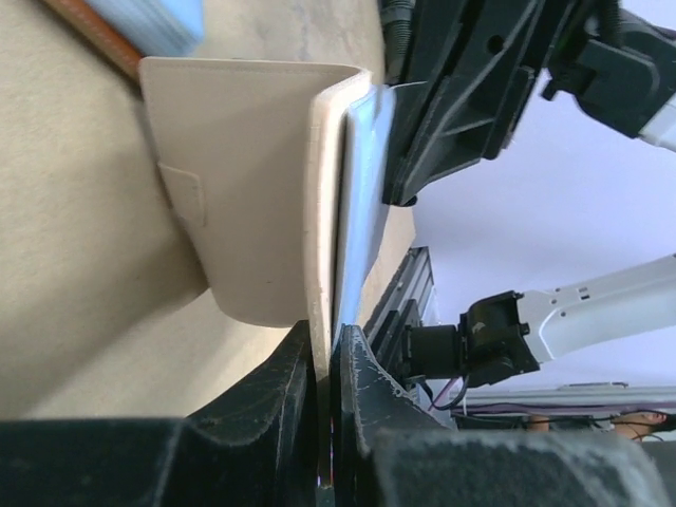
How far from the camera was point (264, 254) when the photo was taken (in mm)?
186

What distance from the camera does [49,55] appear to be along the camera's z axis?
15.5 centimetres

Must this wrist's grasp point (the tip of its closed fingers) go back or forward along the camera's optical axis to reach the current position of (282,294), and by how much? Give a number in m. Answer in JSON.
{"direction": "forward", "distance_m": 0.045}

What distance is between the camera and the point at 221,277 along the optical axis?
0.661 feet

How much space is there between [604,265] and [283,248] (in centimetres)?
71.1

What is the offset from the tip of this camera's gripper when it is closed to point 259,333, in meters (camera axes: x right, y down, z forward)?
(-0.042, 0.020, 0.114)

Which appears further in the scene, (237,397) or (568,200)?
(568,200)

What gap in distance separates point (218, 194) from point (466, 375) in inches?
15.84

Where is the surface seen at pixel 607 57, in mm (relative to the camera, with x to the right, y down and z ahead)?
(162, -117, 266)

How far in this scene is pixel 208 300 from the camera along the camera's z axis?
0.221 meters

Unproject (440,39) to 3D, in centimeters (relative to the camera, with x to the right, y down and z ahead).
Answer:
(4.7, -9.7, 20.5)

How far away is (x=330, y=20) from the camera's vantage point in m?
0.448

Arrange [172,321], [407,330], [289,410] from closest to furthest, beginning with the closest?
[289,410], [172,321], [407,330]

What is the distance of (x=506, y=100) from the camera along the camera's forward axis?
23.3 centimetres

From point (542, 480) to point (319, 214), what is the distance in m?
0.079

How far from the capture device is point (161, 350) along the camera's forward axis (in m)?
0.188

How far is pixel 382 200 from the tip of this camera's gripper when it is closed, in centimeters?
7.6

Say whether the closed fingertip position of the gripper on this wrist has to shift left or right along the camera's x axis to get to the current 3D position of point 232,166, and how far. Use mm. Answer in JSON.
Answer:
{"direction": "left", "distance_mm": 37}

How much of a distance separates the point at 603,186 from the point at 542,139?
0.390 feet

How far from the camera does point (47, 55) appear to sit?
0.504 ft

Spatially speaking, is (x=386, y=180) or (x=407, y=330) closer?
(x=386, y=180)

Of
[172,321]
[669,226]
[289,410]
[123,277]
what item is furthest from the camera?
[669,226]

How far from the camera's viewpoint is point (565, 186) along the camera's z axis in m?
0.705

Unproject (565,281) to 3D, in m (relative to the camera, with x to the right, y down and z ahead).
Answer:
(0.383, 0.047, 0.752)

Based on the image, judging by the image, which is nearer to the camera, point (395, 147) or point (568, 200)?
point (395, 147)

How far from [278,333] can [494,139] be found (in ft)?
0.553

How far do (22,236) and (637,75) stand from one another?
322 millimetres
